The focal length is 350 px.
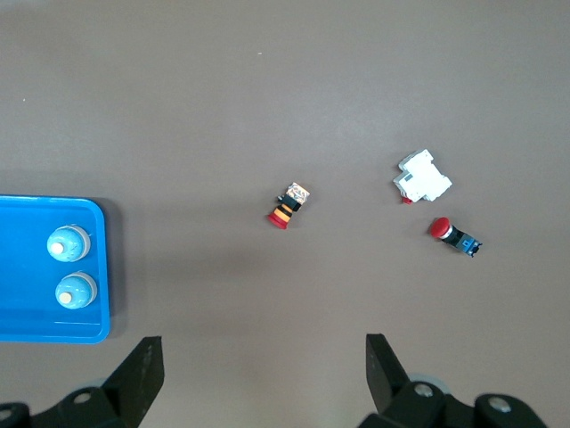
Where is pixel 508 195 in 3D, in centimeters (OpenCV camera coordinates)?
(38.3, -3.4, 59.0)

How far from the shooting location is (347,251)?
2.006 ft

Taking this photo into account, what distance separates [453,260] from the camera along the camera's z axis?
611 millimetres

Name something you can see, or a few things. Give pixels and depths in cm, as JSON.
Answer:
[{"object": "bells", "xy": [69, 242], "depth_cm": 57.7}, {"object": "tray", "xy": [54, 333], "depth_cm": 61.8}]

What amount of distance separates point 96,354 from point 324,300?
44.6cm

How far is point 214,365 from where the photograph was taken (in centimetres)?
65.1

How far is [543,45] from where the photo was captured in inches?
21.67

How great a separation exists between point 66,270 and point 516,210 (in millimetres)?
808

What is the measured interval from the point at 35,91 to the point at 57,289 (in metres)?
0.338

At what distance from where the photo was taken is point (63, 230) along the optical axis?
58.0cm

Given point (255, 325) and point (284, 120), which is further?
point (255, 325)

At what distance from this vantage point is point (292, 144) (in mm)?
583

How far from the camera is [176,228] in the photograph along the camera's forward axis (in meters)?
0.609

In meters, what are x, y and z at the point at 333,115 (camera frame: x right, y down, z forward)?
(0.077, -0.166, 0.574)

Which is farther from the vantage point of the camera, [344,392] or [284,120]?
[344,392]

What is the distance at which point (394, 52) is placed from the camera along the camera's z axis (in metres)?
0.556

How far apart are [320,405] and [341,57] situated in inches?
24.88

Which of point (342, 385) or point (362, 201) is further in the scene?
point (342, 385)
